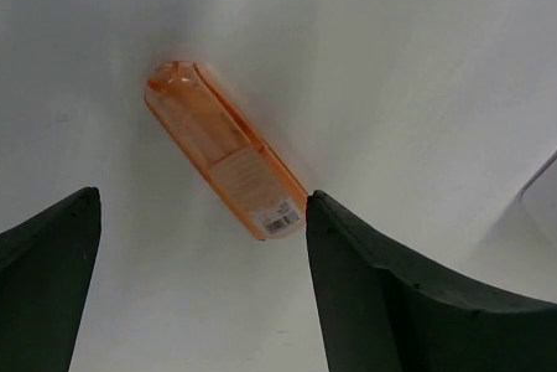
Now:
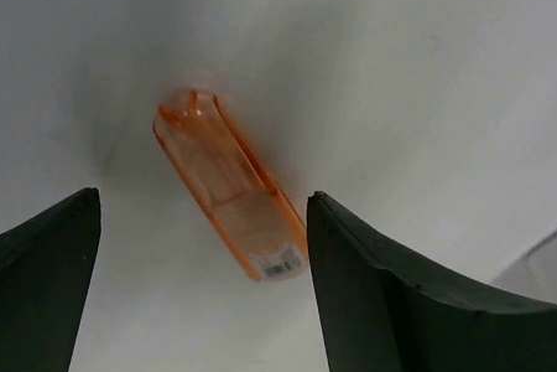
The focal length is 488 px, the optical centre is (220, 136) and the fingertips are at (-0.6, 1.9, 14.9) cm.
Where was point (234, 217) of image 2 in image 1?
[228, 175]
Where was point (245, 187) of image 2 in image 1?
[234, 146]
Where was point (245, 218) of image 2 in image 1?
[239, 175]
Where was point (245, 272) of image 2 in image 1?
[248, 230]
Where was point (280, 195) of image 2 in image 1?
[267, 150]
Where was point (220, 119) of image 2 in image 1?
[203, 84]
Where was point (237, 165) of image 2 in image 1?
[224, 125]
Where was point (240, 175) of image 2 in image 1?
[228, 134]
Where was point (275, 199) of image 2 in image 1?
[263, 154]
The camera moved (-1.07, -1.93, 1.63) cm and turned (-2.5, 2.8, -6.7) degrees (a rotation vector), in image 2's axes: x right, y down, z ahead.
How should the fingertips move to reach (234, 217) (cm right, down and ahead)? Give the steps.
In image 1: (228, 175)
Lens distortion: small
Corrected for the turn = (228, 175) rotated by (2.5, -2.8, 6.7) degrees = (201, 153)
Shift in y = 153 - 217 = -64 px
Pixels from centre = 153 - 136 = 17 px
Depth = (focal length * move down - pixels from centre * move ahead) / shift = (488 * (-1.93) - 17 * 1.63) / (-64) = (-941.84 - 27.71) / (-64) = -969.55 / (-64) = 15.1 cm
Right of the camera = (x - centre x) * depth / focal length = (234 - 220) * 15.1 / 488 = 0.4 cm
Down from the camera = (y - centre y) * depth / focal length = (217 - 136) * 15.1 / 488 = 2.5 cm
Offset = (right, down, depth) - fingertips = (0.4, 2.5, 15.1) - (-0.6, 1.9, 14.9) = (1.0, 0.6, 0.2) cm
Between the fingers? yes
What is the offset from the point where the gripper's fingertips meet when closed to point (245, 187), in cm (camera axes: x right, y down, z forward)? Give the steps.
In image 1: (234, 146)
Lens distortion: small
Corrected for the turn = (234, 146) rotated by (2.5, -2.8, 6.7) degrees = (210, 125)
Shift in y = 125 - 187 = -62 px
Pixels from centre = 125 - 136 = -11 px
Depth = (focal length * move down - pixels from centre * move ahead) / shift = (488 * (-1.93) - (-11) * 1.63) / (-62) = (-941.84 - (-17.93)) / (-62) = -923.91 / (-62) = 14.9 cm
Right of the camera = (x - centre x) * depth / focal length = (245 - 220) * 14.9 / 488 = 0.8 cm
Down from the camera = (y - centre y) * depth / focal length = (187 - 136) * 14.9 / 488 = 1.6 cm
Offset = (right, down, depth) - fingertips = (0.8, 1.6, 14.9) - (-0.6, 1.9, 14.9) = (1.4, -0.3, 0.0) cm
Between the fingers? yes
